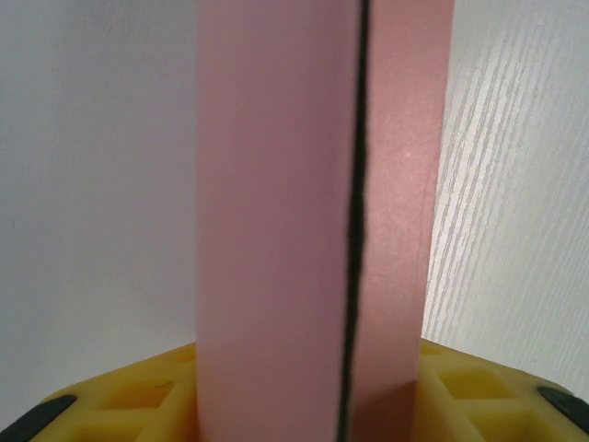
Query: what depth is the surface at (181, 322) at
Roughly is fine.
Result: Approximately 16 cm.
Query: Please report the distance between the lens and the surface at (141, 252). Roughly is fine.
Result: About 16 cm from the camera.
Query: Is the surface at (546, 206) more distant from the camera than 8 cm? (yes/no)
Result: yes
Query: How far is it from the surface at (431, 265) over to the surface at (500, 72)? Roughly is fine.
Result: It's about 9 cm.
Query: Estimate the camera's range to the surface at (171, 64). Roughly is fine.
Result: Depth: 15 cm.
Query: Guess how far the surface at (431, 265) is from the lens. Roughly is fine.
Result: Maybe 16 cm.
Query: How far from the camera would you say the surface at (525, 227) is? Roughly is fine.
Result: Estimated at 16 cm.
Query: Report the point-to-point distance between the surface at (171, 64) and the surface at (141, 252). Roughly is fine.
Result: 8 cm
